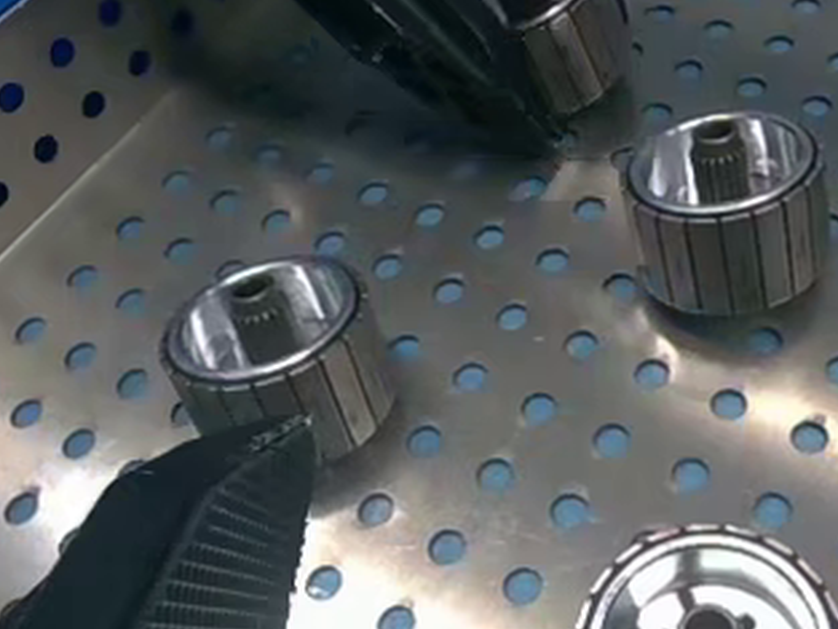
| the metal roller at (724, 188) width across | 4 centimeters |
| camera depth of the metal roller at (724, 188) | 20 centimeters |
